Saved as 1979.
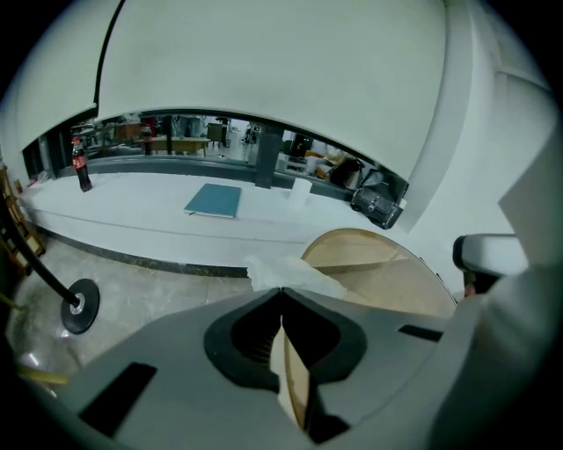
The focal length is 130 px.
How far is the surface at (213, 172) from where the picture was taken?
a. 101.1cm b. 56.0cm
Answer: b
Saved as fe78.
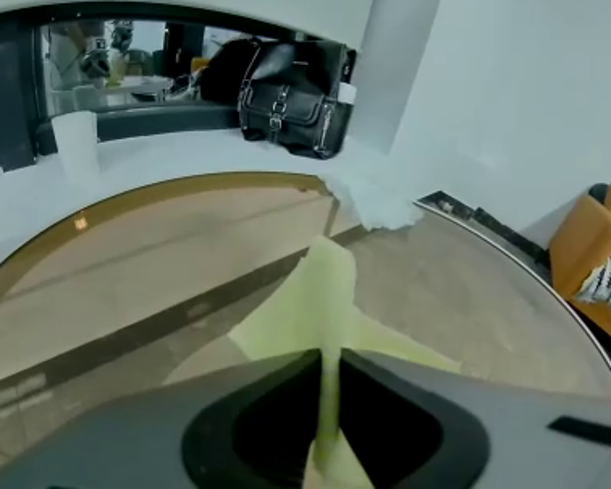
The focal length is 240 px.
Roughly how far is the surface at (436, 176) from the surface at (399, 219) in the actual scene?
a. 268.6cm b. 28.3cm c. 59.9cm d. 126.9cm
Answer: d
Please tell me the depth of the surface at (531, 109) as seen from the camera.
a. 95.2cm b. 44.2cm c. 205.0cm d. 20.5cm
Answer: a
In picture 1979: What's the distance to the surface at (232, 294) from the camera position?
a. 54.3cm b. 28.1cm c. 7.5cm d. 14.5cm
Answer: a
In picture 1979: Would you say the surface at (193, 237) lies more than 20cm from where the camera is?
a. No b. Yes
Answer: b
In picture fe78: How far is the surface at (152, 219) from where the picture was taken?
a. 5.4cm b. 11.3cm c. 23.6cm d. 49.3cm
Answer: c
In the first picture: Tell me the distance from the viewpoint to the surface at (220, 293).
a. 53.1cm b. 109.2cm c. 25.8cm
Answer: a
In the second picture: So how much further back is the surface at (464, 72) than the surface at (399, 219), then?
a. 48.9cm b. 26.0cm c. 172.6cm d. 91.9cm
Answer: a
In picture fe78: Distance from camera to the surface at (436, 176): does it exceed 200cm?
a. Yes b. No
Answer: b
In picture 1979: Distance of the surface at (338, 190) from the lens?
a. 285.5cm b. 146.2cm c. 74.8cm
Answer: c
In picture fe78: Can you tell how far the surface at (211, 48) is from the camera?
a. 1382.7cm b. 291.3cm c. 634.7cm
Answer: b
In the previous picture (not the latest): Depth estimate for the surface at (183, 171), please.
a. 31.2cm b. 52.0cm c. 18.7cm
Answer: b
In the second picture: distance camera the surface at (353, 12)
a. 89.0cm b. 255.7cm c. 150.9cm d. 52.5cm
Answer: d
